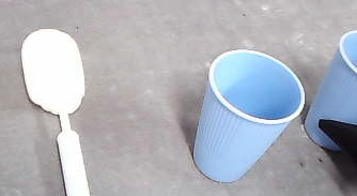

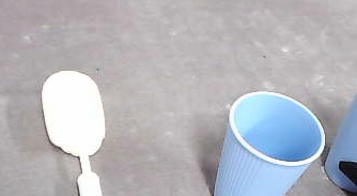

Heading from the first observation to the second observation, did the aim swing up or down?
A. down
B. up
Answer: B
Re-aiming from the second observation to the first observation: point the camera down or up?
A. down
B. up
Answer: A
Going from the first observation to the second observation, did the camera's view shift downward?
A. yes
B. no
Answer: B
